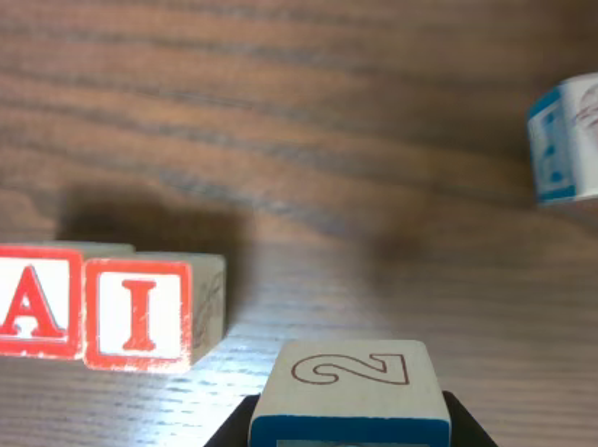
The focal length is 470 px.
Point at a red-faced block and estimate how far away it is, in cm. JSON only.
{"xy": [31, 274], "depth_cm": 12.6}
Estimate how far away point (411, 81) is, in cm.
14.7
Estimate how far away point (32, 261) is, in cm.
12.6
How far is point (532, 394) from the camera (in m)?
0.150
